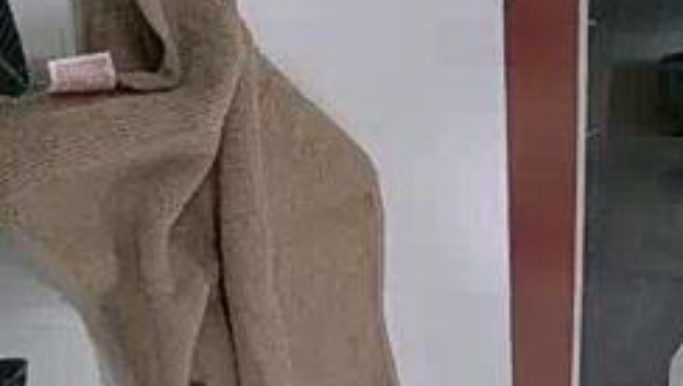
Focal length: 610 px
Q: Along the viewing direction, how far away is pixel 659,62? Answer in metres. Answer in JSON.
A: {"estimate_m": 3.867}
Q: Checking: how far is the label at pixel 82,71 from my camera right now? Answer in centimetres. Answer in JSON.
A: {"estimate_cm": 24.6}
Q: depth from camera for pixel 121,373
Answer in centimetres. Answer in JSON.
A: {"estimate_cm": 28.5}
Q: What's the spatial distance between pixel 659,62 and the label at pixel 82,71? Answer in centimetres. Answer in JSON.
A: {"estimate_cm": 416.9}
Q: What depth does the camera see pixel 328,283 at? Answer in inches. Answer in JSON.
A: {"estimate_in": 15.7}
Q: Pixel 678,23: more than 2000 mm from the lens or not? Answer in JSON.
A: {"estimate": true}
